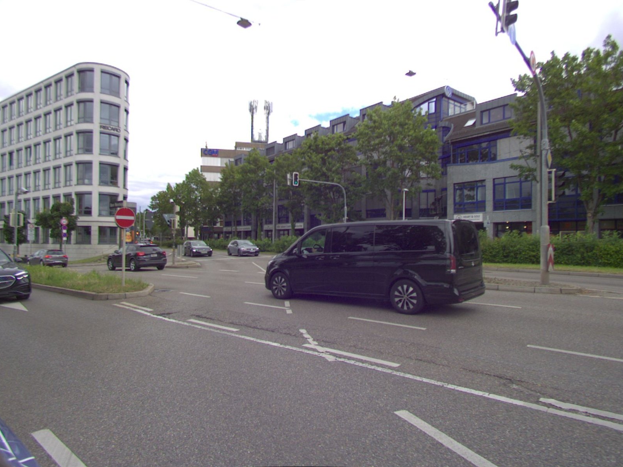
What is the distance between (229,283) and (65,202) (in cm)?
4106

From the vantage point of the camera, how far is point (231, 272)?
65.5ft

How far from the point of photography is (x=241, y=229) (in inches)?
2710

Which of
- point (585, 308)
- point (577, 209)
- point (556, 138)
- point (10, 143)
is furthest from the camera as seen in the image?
point (10, 143)

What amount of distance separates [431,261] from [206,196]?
2490 inches

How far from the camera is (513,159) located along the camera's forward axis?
3223cm

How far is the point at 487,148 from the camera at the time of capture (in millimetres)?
34642

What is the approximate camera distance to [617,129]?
24.4 meters

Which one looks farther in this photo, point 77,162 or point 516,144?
point 77,162

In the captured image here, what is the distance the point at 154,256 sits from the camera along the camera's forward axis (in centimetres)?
1991

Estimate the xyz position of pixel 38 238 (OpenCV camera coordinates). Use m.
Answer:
(-34.73, 0.66, 48.73)

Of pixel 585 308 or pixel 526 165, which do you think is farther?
pixel 526 165

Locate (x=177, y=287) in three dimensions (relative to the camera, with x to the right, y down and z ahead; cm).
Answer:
(-451, 178, 1297)

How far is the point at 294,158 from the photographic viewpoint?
4854cm

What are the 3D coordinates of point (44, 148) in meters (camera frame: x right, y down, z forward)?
(-33.59, -10.46, 48.17)

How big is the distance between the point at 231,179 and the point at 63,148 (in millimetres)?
23208

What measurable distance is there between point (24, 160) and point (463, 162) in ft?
182

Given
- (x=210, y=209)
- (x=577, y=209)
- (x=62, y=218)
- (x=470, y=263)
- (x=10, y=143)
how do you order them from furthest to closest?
(x=210, y=209)
(x=10, y=143)
(x=62, y=218)
(x=577, y=209)
(x=470, y=263)

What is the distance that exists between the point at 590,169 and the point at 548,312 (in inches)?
868

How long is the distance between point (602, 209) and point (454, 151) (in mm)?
14985

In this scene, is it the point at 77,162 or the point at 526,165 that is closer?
the point at 526,165

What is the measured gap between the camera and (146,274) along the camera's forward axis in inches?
772

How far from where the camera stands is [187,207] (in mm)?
74334
